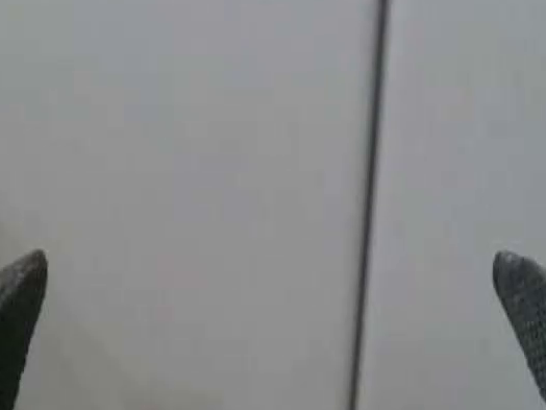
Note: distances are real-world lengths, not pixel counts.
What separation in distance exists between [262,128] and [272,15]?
0.258ft

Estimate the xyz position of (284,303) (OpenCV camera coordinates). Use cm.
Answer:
(1.2, 8.0, 55.1)

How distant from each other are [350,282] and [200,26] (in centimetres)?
23.9

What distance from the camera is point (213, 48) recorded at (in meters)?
0.472

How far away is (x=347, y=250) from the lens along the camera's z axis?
51.3 cm

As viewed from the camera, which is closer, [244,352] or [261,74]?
[261,74]

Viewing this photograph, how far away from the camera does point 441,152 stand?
46.0cm

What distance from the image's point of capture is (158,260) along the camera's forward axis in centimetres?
56.8

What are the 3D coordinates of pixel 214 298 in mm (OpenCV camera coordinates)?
(-68, 81, 571)

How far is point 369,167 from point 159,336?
30.0 cm

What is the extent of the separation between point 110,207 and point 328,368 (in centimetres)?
28.0

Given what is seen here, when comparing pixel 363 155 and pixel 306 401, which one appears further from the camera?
pixel 306 401

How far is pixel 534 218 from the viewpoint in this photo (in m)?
0.460

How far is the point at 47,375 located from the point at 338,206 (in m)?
0.459

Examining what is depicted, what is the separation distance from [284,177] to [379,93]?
106 millimetres

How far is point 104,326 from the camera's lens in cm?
62.4

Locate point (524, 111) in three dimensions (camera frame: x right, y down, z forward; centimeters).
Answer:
(20.1, -5.5, 43.3)

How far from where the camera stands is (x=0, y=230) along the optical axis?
607 mm

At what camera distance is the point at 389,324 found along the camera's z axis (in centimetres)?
53.1

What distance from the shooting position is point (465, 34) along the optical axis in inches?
16.66

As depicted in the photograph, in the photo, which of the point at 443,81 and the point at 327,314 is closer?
the point at 443,81
